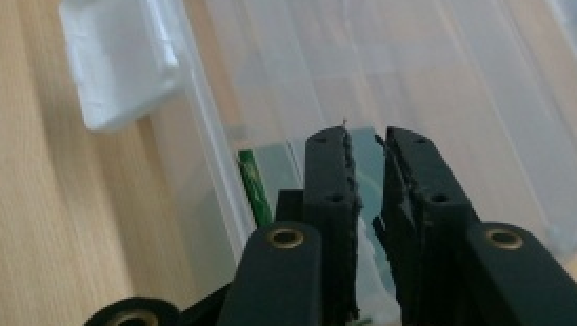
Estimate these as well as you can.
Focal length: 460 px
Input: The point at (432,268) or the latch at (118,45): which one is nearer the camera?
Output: The point at (432,268).
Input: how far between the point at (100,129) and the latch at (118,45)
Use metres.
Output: Approximately 0.039 meters.
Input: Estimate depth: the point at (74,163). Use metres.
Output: Approximately 0.245 meters.
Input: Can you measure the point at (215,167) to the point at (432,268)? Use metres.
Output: Approximately 0.109 meters.
